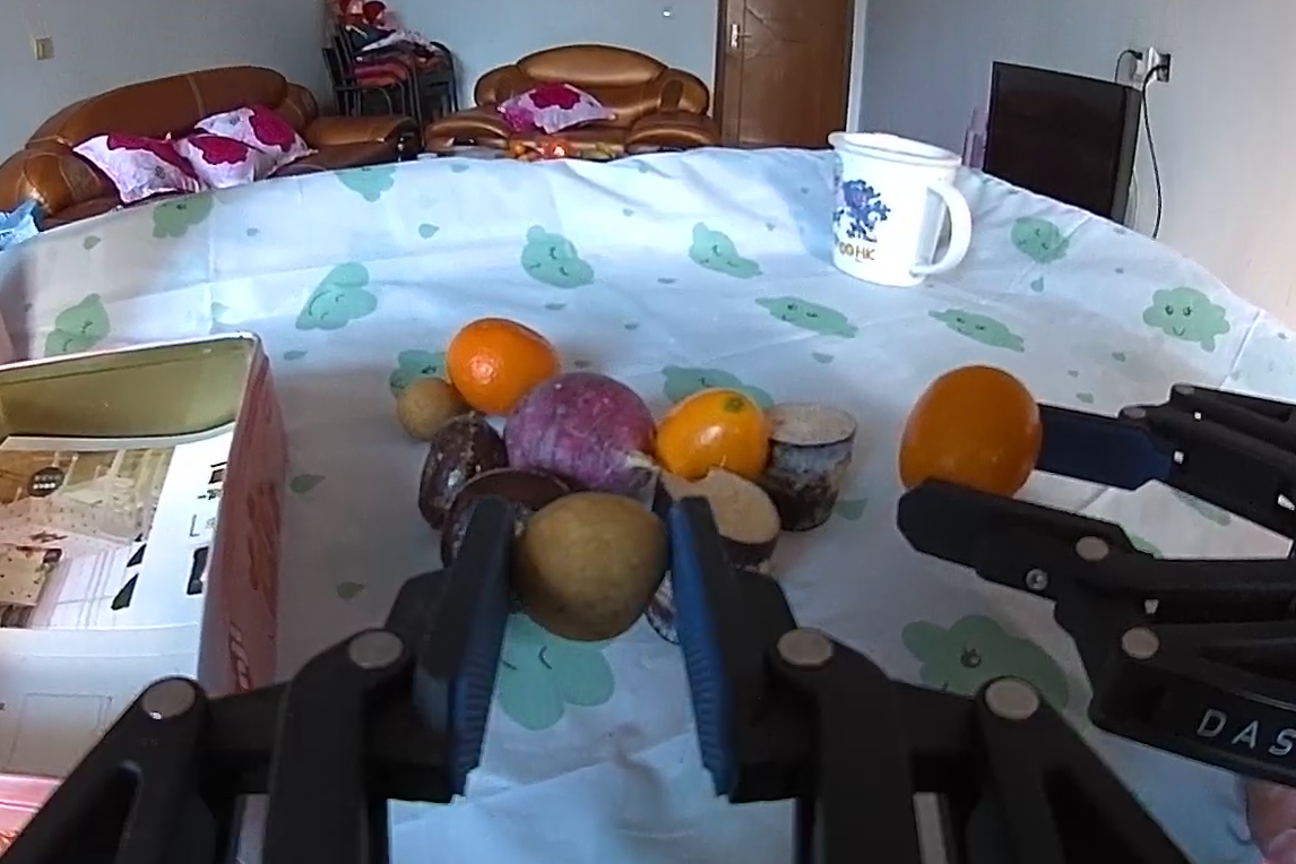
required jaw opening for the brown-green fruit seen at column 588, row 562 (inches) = 1
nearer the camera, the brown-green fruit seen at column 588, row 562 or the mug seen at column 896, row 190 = brown-green fruit
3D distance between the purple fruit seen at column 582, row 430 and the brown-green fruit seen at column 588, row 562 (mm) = 107
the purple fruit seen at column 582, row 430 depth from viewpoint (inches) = 8
